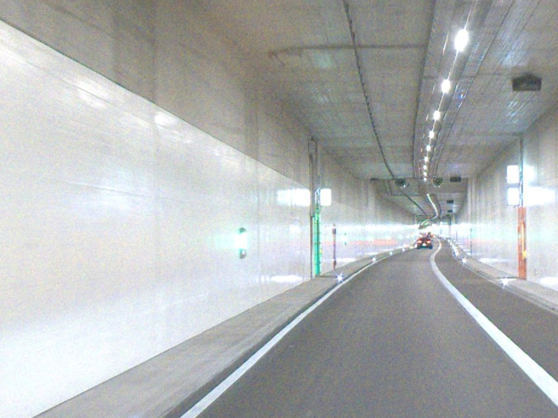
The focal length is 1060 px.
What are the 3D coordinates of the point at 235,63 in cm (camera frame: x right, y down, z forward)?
(-79, -263, 2033)

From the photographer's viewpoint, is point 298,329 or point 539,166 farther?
point 539,166

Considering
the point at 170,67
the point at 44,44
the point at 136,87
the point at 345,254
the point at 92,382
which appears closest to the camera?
the point at 44,44

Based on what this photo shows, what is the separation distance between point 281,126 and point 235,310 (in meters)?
9.26

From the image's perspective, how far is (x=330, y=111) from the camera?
29776 millimetres

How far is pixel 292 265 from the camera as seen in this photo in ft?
101

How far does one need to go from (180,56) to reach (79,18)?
189 inches

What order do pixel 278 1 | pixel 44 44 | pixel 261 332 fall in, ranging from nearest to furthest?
pixel 44 44
pixel 278 1
pixel 261 332

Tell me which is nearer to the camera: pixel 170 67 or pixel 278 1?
pixel 170 67

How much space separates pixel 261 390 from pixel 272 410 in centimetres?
146

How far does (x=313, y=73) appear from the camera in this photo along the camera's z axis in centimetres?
2313

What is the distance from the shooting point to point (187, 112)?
15630 millimetres

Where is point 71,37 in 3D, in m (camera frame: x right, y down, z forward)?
(-1.89, -1.50, 10.11)

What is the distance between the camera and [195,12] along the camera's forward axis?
641 inches

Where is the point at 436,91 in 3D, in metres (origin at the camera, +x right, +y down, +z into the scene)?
(3.84, -2.76, 25.72)

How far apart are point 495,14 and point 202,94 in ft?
15.4

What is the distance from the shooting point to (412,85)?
81.2 ft

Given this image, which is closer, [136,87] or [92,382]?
[92,382]

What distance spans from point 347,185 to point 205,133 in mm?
41517

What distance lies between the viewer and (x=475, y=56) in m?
19.8

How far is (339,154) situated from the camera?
4450cm

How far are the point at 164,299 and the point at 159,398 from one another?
3.75m

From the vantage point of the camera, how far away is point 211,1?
53.0 feet
